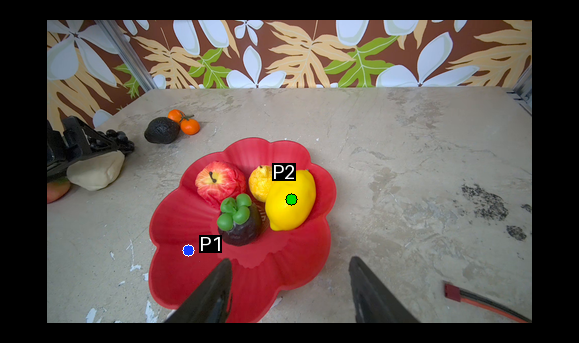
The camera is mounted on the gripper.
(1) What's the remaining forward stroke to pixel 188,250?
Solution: around 0.100 metres
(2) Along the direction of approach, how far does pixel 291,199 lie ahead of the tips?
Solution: around 0.114 metres
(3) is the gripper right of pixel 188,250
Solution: yes
